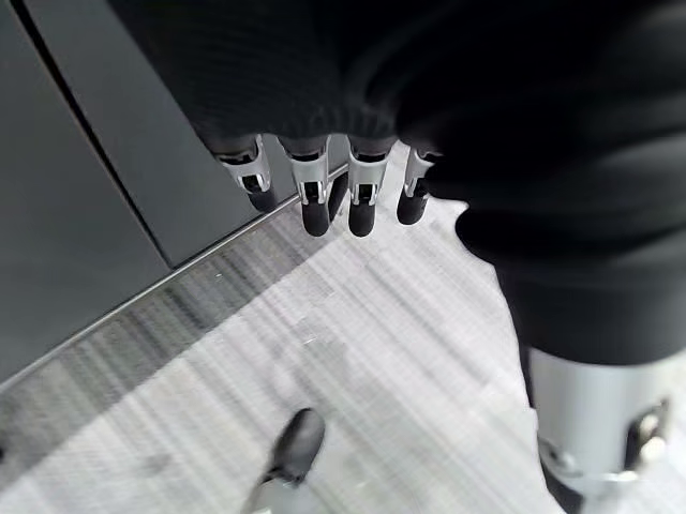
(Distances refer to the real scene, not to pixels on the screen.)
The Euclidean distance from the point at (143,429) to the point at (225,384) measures 5 in.
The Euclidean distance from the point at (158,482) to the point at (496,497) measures 22 in.
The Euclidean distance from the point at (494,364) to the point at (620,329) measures 28 in.
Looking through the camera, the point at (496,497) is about 23 in away.
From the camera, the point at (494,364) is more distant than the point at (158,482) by 6 in.
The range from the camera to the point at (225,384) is 23 in.
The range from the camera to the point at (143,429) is 22 in.
